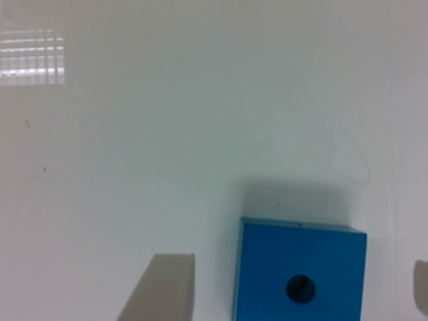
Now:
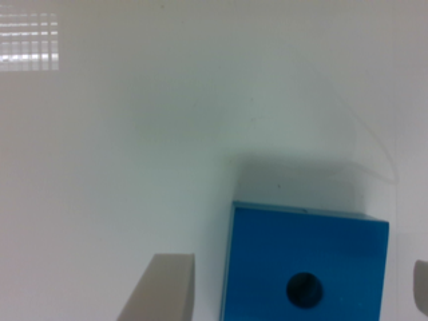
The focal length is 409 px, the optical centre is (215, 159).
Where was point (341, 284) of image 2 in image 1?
[330, 283]
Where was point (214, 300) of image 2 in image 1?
[227, 298]
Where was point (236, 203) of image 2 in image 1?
[244, 219]
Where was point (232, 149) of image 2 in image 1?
[240, 174]
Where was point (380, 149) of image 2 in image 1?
[361, 173]
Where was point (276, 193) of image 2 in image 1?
[276, 210]
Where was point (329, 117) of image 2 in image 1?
[319, 147]
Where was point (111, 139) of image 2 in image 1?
[142, 168]
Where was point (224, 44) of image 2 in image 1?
[232, 90]
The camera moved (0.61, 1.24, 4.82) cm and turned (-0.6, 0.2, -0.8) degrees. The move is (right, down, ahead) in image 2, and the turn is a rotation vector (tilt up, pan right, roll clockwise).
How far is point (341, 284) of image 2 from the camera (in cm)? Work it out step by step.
Same point in image 1: (330, 283)
Lens distortion: small
Without the rotation = (330, 283) rotated by (0.6, -0.2, 0.8) degrees = (326, 280)
Shift in x = 326 - 341 = -15 px
Pixels from centre = 326 - 215 = 111 px
Depth = (focal length * move right - pixels from centre * move ahead) / shift = (409 * 0.61 - 111 * 4.82) / (-15) = (249.49 - 535.02) / (-15) = -285.53 / (-15) = 19.0 cm
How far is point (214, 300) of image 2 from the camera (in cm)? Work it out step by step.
Same point in image 1: (227, 298)
Lens distortion: small
Without the rotation = (227, 298) rotated by (0.6, -0.2, 0.8) degrees = (224, 293)
Shift in x = 224 - 214 = 10 px
Pixels from centre = 224 - 215 = 9 px
Depth = (focal length * move right - pixels from centre * move ahead) / shift = (409 * 0.61 - 9 * 4.82) / 10 = (249.49 - 43.38) / 10 = 206.11 / 10 = 20.6 cm
